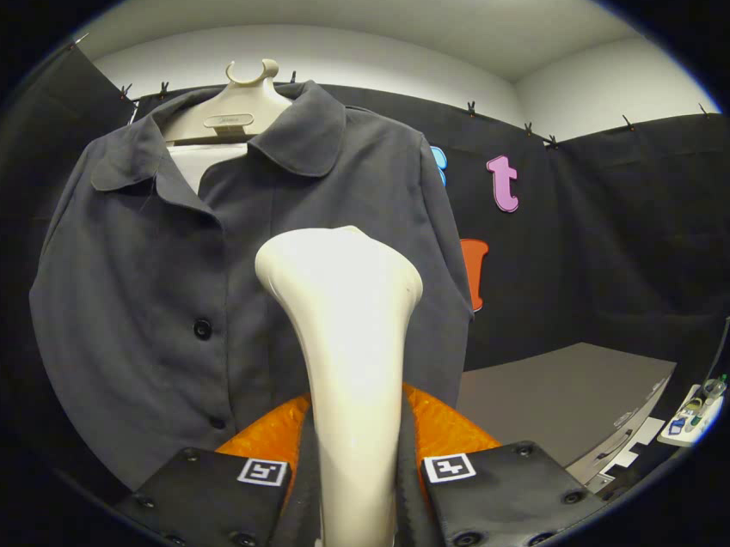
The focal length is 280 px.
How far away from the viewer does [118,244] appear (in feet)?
0.584

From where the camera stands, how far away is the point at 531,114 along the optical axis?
1800 mm

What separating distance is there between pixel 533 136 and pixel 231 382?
1.773m

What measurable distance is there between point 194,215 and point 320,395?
7.43 inches

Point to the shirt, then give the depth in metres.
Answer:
(162, 296), 0.190 metres

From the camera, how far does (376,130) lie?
0.265 m

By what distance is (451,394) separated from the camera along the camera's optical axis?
22.9 cm

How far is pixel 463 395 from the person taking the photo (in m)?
0.402

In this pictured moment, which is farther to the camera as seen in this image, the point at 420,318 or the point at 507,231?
the point at 507,231

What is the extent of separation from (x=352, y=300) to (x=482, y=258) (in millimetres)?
1078

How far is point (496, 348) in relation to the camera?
3.672 feet

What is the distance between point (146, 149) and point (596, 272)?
1.605m

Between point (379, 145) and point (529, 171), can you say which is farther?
point (529, 171)

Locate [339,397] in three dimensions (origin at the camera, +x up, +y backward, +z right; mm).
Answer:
(-57, -103, -10)

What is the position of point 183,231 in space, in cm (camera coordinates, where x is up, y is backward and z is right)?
(4.0, -19.6, -15.0)

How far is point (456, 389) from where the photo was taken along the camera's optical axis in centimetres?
23.2

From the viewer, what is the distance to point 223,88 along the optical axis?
0.250 metres

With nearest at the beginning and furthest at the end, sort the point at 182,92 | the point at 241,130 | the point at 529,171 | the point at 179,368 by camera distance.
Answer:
the point at 179,368 → the point at 241,130 → the point at 182,92 → the point at 529,171
